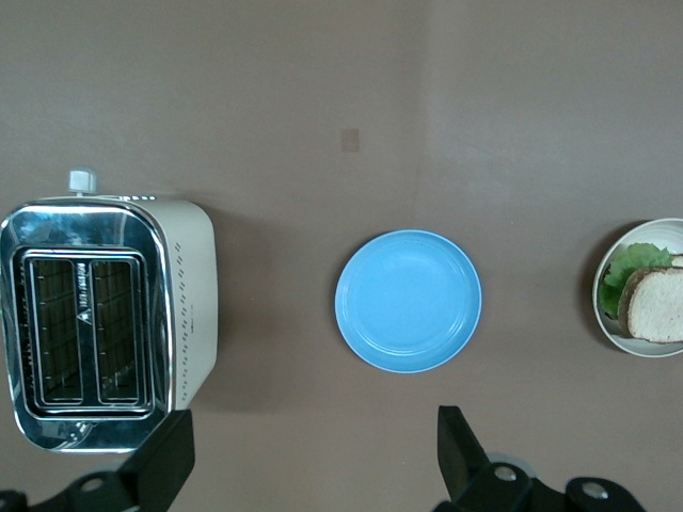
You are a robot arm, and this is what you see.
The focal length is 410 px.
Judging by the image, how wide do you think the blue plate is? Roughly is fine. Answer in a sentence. The blue plate has a width of 20 centimetres.
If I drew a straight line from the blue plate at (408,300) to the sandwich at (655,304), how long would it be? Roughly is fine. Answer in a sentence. As the crow flies, the blue plate to the sandwich is 32 centimetres.
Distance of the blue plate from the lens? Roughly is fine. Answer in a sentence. The range from the camera to the blue plate is 57 centimetres.
